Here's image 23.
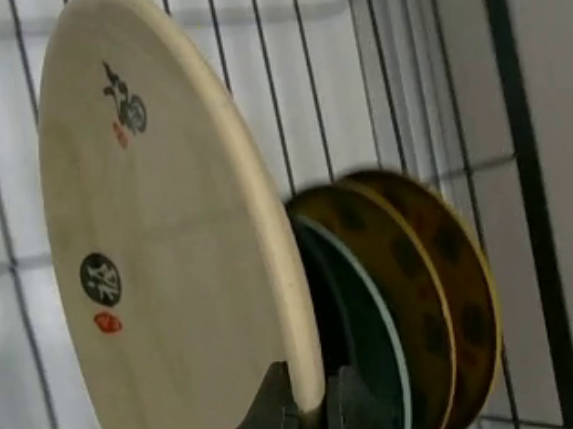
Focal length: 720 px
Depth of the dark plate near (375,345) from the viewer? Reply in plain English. The range from the camera to the dark plate near (375,345) is 29.5 cm.
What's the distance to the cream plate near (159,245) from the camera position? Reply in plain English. The cream plate near (159,245) is at a depth of 18.9 cm.
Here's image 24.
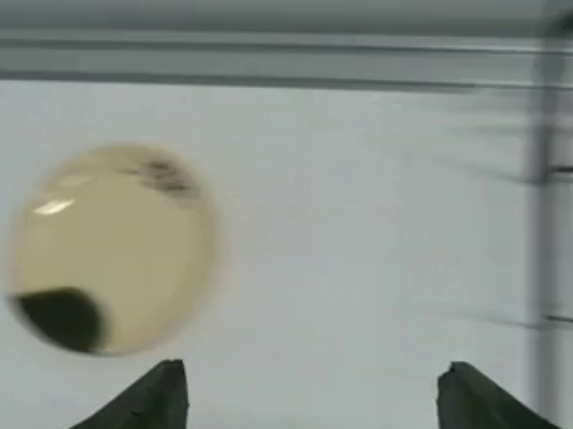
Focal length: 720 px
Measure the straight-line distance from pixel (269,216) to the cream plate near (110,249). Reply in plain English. A string stretched from pixel (269,216) to the cream plate near (110,249) would measure 11.1 cm.
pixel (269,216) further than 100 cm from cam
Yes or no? no
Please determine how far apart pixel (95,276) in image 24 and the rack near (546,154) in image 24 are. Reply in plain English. The straight-line distance between pixel (95,276) in image 24 and the rack near (546,154) in image 24 is 31.4 cm.
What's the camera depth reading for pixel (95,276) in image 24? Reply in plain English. The estimated depth of pixel (95,276) in image 24 from the camera is 49.2 cm.
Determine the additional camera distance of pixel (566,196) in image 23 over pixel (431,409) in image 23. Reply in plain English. The depth offset of pixel (566,196) in image 23 relative to pixel (431,409) in image 23 is 13.9 cm.
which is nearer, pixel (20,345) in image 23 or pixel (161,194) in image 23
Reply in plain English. Of pixel (20,345) in image 23 and pixel (161,194) in image 23, the shallower in depth is pixel (161,194) in image 23.
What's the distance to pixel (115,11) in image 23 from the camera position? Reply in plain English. Pixel (115,11) in image 23 lies at roughly 16.2 cm from the camera.
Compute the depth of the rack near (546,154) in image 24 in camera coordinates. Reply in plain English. The camera is separated from the rack near (546,154) in image 24 by 47.6 cm.
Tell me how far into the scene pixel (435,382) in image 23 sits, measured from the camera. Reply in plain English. The distance between the camera and pixel (435,382) in image 23 comes out to 31.0 cm.
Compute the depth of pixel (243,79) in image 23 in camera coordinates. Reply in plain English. The depth of pixel (243,79) in image 23 is 43.3 cm.
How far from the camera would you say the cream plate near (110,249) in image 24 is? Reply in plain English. Measured from the camera, the cream plate near (110,249) in image 24 is 49.8 cm away.
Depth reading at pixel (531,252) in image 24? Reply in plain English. The distance between the camera and pixel (531,252) in image 24 comes out to 45.1 cm.
